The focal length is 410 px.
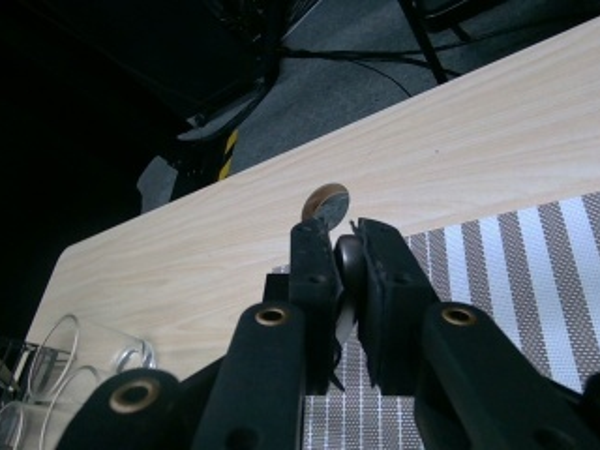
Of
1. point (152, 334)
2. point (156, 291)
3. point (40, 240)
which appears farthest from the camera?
point (40, 240)

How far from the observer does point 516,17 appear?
113.2 centimetres

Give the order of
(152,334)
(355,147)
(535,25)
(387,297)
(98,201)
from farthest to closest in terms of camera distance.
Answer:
(98,201) > (535,25) > (152,334) > (355,147) > (387,297)

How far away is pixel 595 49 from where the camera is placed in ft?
0.86

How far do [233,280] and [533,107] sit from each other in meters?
0.28

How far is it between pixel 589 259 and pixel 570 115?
98 millimetres

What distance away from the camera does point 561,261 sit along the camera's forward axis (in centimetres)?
22.0

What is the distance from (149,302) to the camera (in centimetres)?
45.7

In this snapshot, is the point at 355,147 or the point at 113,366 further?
the point at 113,366

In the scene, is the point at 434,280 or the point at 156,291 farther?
the point at 156,291

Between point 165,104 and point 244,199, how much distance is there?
59.23 inches

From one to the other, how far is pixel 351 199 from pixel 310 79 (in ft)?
4.63

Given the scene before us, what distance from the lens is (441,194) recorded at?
0.29m

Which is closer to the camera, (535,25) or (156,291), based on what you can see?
(156,291)

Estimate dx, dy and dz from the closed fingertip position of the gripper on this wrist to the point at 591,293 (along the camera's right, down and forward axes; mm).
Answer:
(139, 27, 93)

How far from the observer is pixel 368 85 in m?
1.40

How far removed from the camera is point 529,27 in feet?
3.58

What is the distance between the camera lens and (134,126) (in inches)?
61.25

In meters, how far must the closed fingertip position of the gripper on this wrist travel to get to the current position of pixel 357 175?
0.24

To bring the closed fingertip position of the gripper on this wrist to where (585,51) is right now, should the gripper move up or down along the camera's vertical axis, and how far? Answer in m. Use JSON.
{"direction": "up", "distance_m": 0.124}

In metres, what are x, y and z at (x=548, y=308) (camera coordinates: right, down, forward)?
(0.132, 0.044, 0.214)

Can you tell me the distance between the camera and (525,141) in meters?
0.27

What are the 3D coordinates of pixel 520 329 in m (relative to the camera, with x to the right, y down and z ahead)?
(0.119, 0.056, 0.218)

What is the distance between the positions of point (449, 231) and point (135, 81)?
5.417 feet

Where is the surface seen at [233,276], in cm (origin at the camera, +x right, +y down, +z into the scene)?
(-6.3, 4.9, 38.7)

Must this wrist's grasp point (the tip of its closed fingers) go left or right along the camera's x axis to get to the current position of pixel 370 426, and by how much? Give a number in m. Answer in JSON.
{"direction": "right", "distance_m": 0.032}

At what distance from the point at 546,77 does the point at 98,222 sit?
151.4cm
